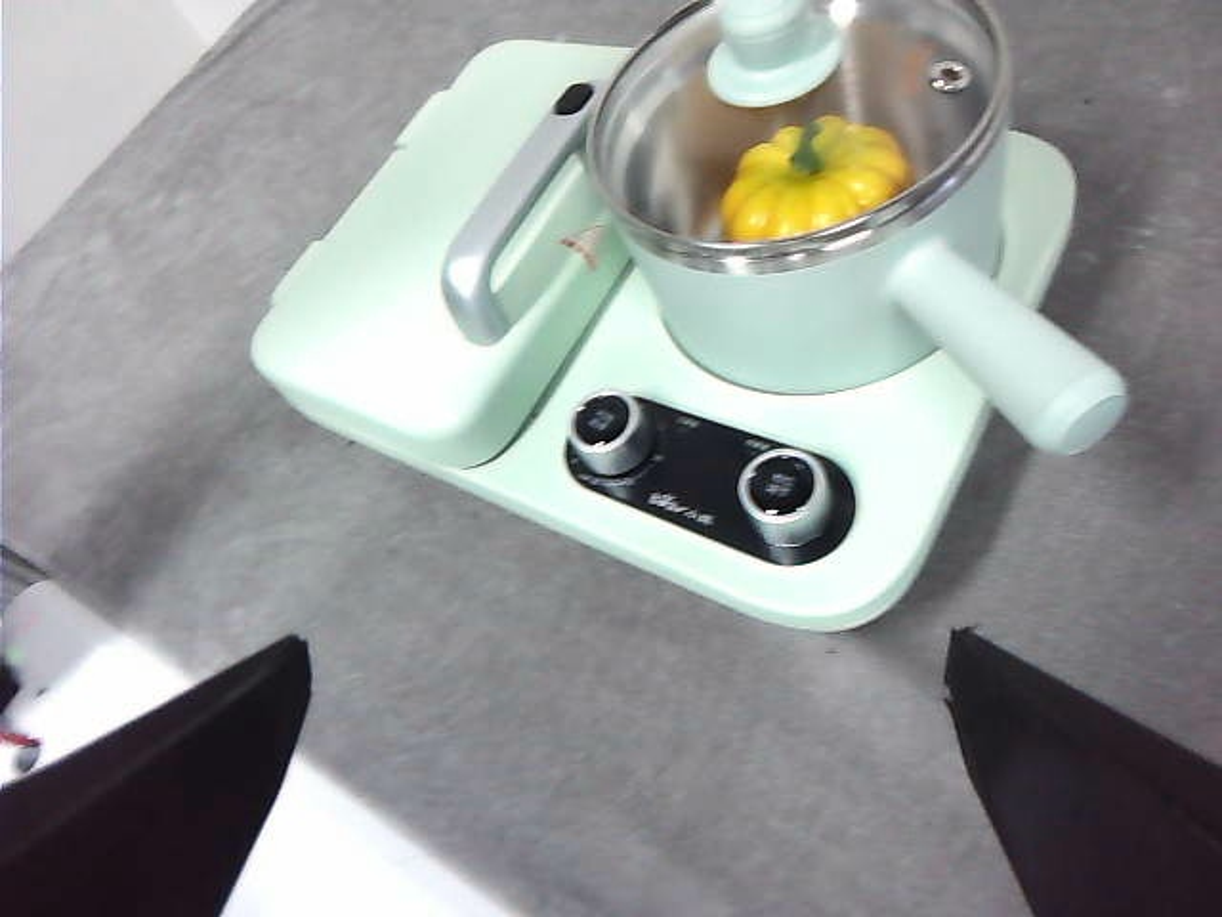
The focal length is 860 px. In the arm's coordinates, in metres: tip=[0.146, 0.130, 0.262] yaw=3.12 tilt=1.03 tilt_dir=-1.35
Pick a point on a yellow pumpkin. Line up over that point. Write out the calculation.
Yellow pumpkin: at (816, 180)
Where the gripper would land: (882, 909)
Offset right in the picture ≈ 0.032 m (measured parallel to the ground, though from here the point appears left of the landing spot)
Offset up in the picture ≈ 0.249 m
Picture right, in the arm's axes = (cos(yaw), sin(yaw)) = (cos(3.12), sin(3.12)) = (-1.000, 0.022)
Picture up, in the arm's axes = (-sin(yaw), cos(yaw)) = (-0.022, -1.000)
Move = offset right × picture right + offset up × picture up = 0.032 × (-1.000, 0.022) + 0.249 × (-0.022, -1.000) = (-0.037, -0.248) m
New position = tip + move = (0.146, 0.130) + (-0.037, -0.248) = (0.109, -0.118) m
Distance to move = √((-0.037)² + (-0.248)²) = 0.251 m
Lined up before the move (within 0.02 m)? 0.251 ≥ 0.02, so no
